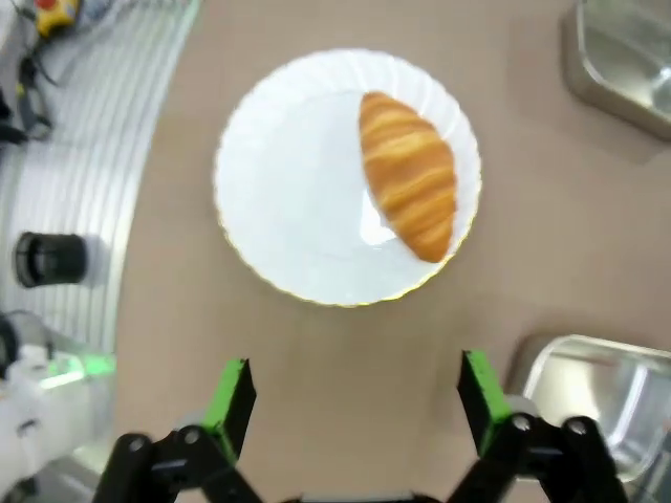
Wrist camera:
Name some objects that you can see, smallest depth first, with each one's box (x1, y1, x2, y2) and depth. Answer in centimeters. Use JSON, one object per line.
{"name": "croissant", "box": [359, 92, 456, 263], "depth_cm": 26.4}
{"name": "silver metal tray", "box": [506, 335, 671, 482], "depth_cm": 28.8}
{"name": "white plate", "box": [214, 49, 481, 306], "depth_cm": 31.6}
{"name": "black cylinder", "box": [13, 232, 87, 288], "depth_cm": 43.9}

